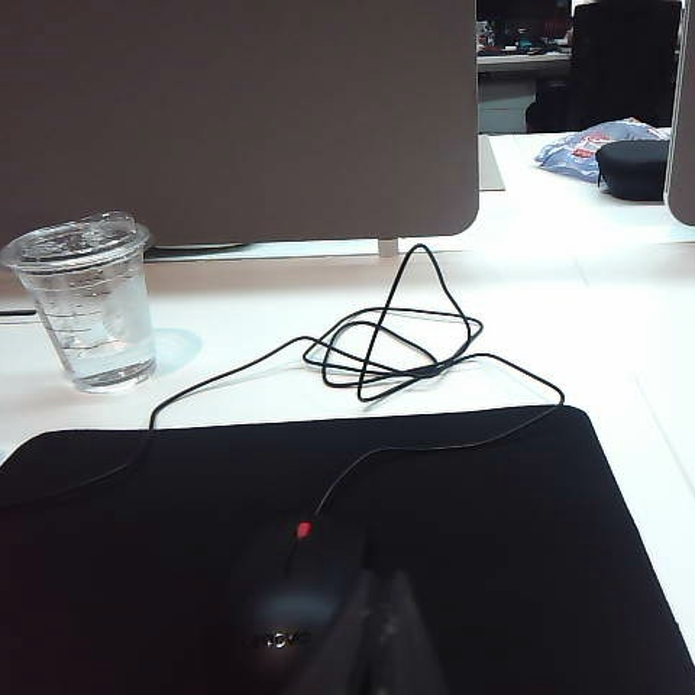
Moving forward 20 centimeters along where it's aimed, does the hand stay short of the black mouse seen at (296, 572)? True or false? False
For alignment with the black mouse seen at (296, 572), what lateral step should the arm take, in centimetres? No need to be exact. Leave out the unit. Positive means right. -6
